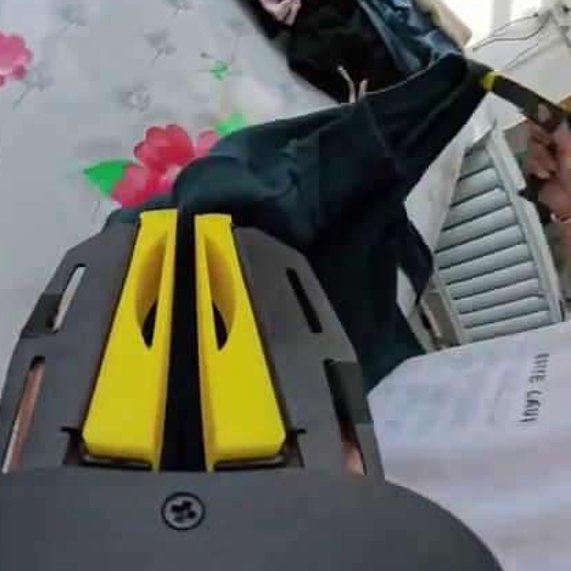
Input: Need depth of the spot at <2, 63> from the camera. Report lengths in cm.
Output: That's 27 centimeters.
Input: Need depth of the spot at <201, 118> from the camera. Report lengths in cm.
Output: Around 45 centimeters.
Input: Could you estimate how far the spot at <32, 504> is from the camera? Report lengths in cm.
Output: It's about 5 centimeters away.
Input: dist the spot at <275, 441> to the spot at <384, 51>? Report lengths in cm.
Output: roughly 86 centimeters
